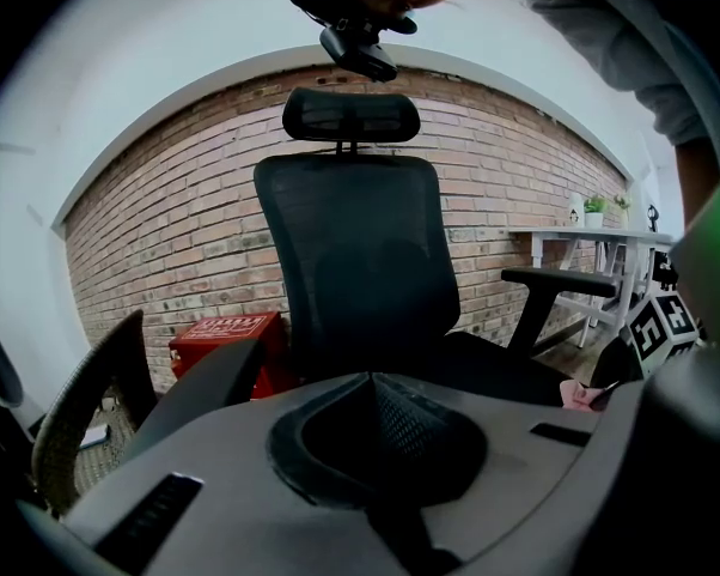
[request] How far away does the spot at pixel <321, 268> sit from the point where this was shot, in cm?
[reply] Around 39.4 centimetres.
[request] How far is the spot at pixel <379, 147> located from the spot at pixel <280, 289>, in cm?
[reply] ~58.6 centimetres
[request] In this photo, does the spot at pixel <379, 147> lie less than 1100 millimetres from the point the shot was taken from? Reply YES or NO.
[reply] YES.
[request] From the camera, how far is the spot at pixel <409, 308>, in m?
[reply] Depth: 0.436 metres.
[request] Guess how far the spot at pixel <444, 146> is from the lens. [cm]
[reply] The depth is 51.2 centimetres.
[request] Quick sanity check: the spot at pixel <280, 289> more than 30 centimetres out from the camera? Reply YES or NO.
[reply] YES.
